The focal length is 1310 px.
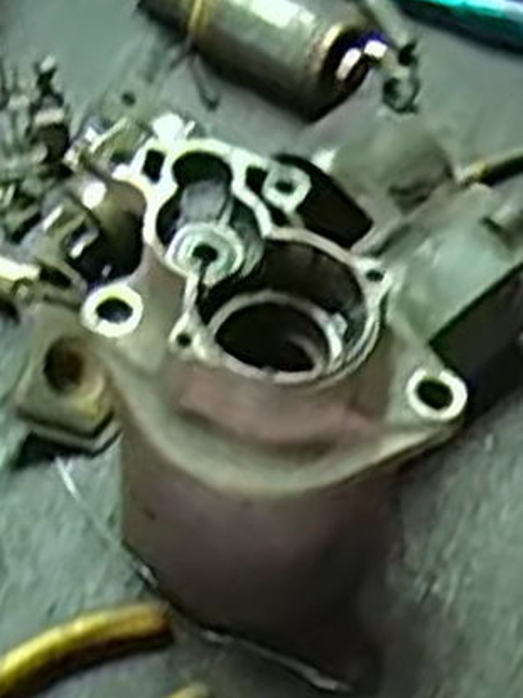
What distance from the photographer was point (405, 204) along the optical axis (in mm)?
596

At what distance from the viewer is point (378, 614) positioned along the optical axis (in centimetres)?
55.9

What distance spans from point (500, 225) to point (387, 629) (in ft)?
0.599

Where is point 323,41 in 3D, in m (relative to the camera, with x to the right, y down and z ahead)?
(0.030, -0.156, 0.697)

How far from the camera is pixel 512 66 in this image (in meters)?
0.754

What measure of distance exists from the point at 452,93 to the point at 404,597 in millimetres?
302

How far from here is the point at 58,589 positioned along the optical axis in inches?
21.89

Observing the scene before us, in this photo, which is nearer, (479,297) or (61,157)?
(479,297)

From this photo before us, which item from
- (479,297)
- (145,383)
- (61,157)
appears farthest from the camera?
(61,157)

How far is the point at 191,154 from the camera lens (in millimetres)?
493

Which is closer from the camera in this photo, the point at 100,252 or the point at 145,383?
the point at 145,383

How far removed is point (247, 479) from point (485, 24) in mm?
397

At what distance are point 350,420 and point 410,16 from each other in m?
0.366

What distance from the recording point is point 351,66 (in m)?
0.704

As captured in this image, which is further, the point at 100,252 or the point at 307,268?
the point at 100,252

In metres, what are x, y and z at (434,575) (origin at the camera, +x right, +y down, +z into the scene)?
(0.075, 0.099, 0.573)

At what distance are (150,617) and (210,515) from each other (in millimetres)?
86

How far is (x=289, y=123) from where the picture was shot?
0.725 meters

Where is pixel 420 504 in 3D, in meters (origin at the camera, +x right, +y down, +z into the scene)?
(0.072, 0.071, 0.597)

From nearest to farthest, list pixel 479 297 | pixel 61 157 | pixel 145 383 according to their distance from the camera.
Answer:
pixel 145 383, pixel 479 297, pixel 61 157

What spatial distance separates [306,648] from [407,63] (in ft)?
1.125

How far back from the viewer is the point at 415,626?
55.9 cm

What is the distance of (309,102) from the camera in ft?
2.322
